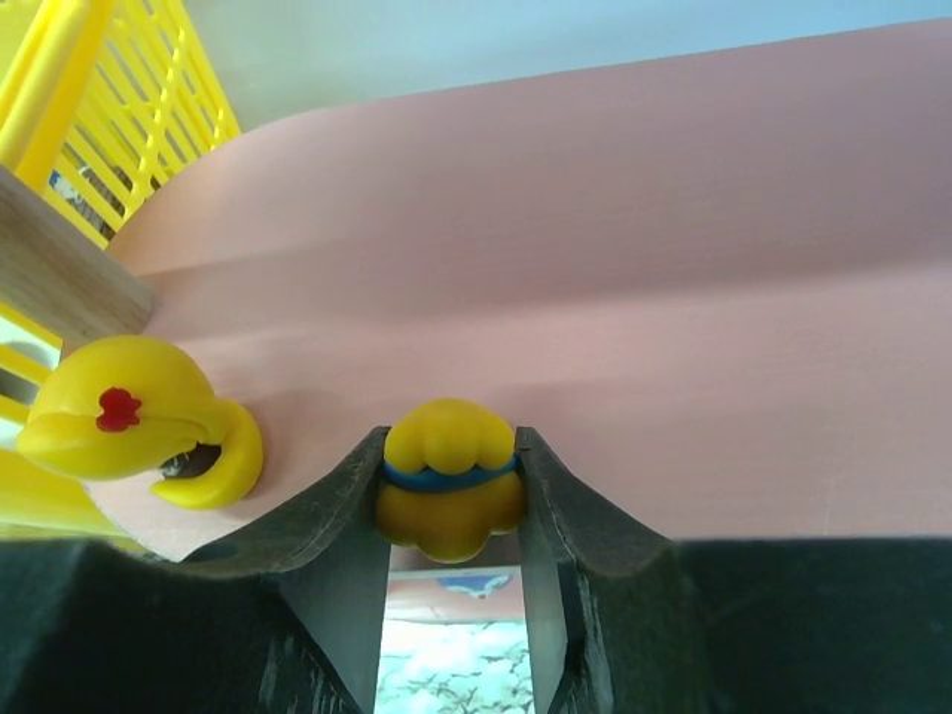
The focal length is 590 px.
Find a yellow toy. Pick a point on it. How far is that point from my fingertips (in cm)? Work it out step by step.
Where the fingertips would meet: pixel (456, 437), depth ~ 14.9 cm
Yellow toy: pixel (127, 408), depth ~ 12.2 cm
Ahead = object depth - fingertip depth = 12.2 - 14.9 = -2.7 cm
Right of the fingertips ~ -6.8 cm
Down from the fingertips ~ -0.9 cm
Straight-line distance = sqrt(ahead**2 + right**2 + down**2) = sqrt((-2.7)**2 + (-6.8)**2 + (-0.9)**2) = 7.4 cm
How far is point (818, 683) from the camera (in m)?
0.029
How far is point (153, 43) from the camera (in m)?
0.269
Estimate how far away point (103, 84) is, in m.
0.233
